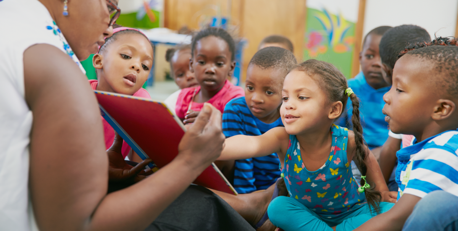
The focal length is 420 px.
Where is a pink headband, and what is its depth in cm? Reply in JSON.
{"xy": [121, 29], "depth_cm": 127.6}
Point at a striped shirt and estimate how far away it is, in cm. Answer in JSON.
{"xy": [255, 165], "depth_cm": 134.7}
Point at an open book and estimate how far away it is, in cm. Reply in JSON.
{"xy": [153, 133], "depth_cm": 85.7}
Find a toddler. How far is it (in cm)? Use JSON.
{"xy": [258, 115], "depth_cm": 133.7}
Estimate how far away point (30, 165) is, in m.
0.697
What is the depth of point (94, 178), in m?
0.695
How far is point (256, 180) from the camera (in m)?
1.362
